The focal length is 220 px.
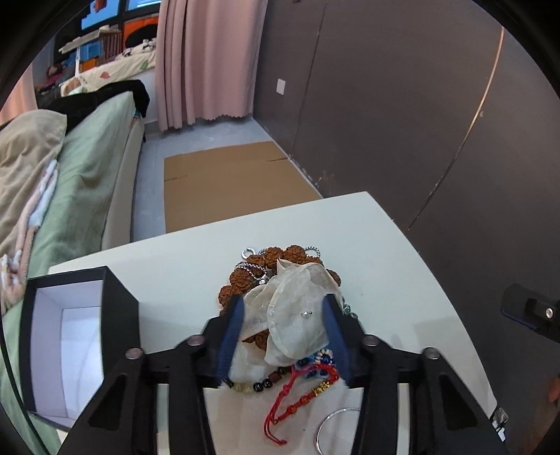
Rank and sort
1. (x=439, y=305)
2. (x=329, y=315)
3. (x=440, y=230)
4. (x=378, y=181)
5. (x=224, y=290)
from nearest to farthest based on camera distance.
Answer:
(x=329, y=315)
(x=224, y=290)
(x=439, y=305)
(x=440, y=230)
(x=378, y=181)

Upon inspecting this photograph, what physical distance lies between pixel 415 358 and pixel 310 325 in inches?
2.73

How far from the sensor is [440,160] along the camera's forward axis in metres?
0.42

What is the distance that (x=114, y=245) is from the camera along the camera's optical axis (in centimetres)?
42.4

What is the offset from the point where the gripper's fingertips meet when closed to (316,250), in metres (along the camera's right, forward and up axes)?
(0.035, 0.082, 0.027)

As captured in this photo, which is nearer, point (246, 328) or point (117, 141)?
point (246, 328)

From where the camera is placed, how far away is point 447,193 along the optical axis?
1.408 ft

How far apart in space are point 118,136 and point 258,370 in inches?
32.16

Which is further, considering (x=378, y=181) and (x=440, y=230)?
(x=378, y=181)

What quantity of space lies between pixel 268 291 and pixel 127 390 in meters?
0.09

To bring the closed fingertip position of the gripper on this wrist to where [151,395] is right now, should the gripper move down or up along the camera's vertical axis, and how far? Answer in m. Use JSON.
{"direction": "down", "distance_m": 0.019}

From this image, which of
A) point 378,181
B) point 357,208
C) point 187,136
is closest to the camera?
point 357,208

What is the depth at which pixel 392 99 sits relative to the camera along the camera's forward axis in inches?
18.84

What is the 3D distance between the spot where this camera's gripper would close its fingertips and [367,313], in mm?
96

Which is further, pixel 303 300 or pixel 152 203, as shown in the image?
pixel 152 203

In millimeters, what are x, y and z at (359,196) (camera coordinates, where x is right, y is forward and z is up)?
(106, 277, 64)

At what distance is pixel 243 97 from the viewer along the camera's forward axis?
123.7 cm

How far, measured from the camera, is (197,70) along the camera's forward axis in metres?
0.96

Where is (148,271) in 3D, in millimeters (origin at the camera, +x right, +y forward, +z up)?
(-125, 172, -26)

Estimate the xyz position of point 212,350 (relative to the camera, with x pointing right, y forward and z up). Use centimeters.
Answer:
(-2.6, 7.0, -4.0)

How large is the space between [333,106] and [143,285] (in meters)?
0.87

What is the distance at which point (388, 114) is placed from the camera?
0.52 m

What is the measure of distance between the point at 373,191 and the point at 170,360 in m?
0.75

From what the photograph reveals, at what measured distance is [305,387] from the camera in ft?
0.44

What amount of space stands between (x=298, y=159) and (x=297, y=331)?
107.6cm

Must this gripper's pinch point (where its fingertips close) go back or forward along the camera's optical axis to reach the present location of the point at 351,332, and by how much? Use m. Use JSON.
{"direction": "back", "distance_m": 0.051}

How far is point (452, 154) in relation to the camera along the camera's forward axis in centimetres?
38.0
